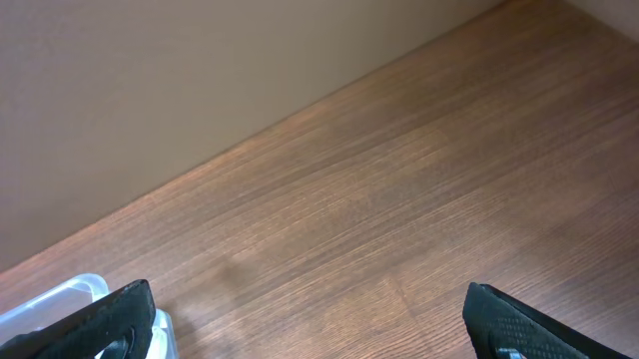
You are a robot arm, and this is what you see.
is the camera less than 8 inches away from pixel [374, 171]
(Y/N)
N
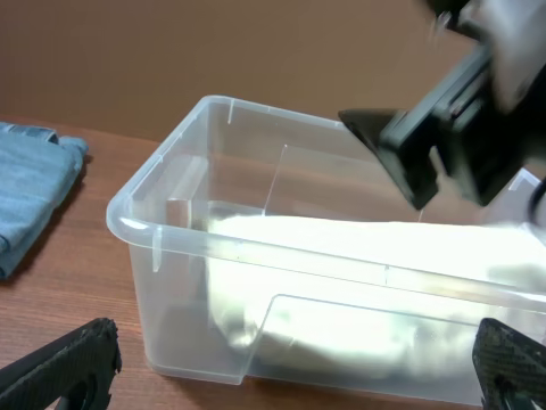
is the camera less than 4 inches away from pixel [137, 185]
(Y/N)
N
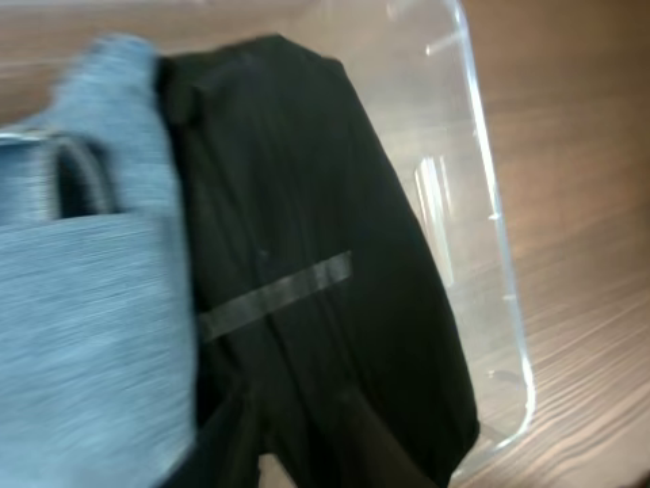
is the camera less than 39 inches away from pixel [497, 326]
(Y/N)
Y
